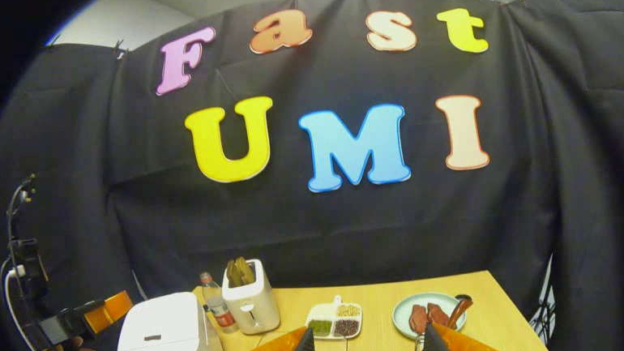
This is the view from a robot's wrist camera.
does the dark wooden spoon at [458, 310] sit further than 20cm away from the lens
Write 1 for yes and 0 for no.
1
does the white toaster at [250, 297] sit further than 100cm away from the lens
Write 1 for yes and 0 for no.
0
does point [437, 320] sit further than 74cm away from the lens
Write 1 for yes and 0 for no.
0
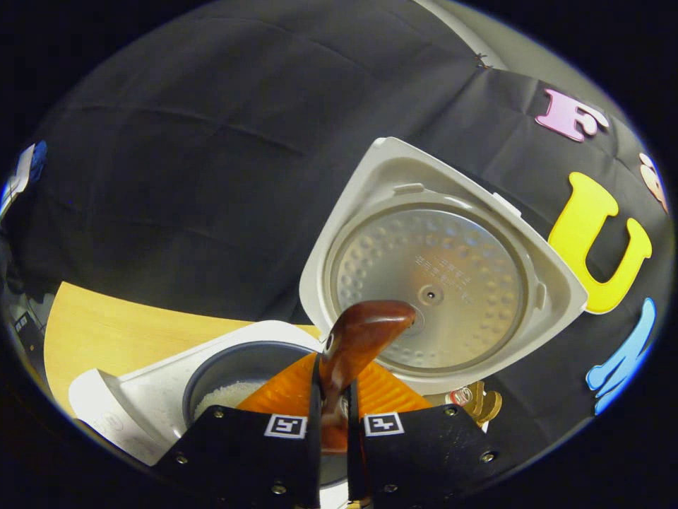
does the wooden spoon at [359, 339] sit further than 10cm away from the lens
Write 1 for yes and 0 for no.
0
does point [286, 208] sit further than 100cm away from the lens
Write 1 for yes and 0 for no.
0
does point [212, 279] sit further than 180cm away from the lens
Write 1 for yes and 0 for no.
0
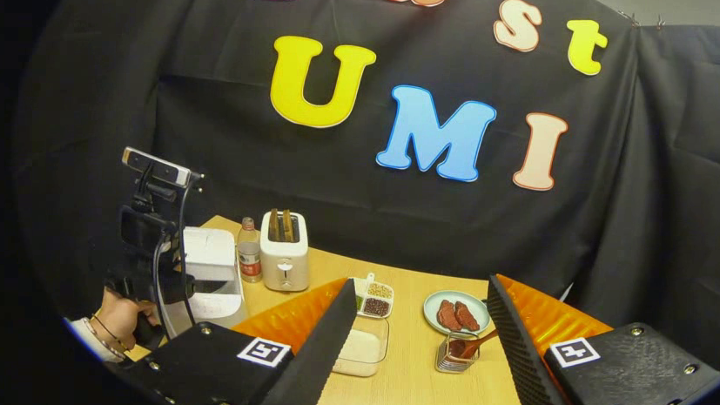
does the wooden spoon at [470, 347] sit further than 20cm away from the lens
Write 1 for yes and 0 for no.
1
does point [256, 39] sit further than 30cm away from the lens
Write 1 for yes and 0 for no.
1
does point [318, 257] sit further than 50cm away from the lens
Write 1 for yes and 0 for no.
1
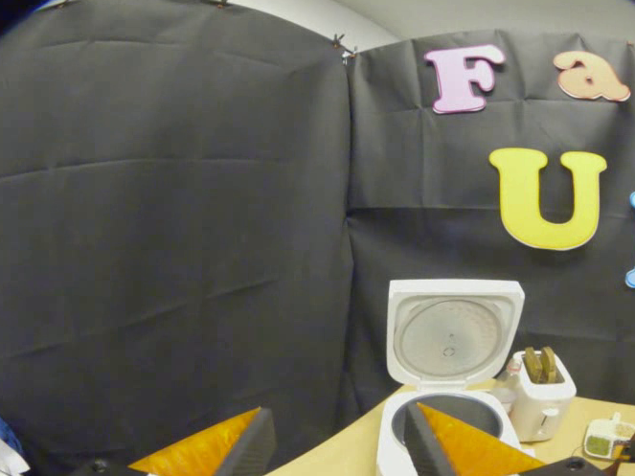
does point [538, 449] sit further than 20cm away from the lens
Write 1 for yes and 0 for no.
1
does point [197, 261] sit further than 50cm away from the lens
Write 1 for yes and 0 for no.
1
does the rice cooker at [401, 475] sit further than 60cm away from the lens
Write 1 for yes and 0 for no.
0
